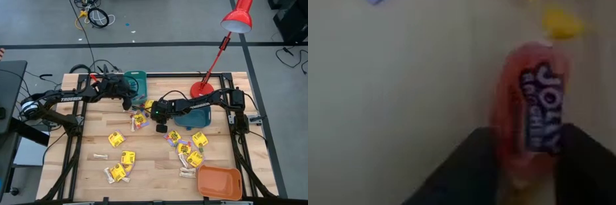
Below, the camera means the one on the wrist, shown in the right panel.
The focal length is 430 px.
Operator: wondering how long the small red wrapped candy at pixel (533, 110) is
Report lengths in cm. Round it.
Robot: 3 cm
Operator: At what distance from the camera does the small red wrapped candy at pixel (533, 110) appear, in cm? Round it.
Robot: 9 cm
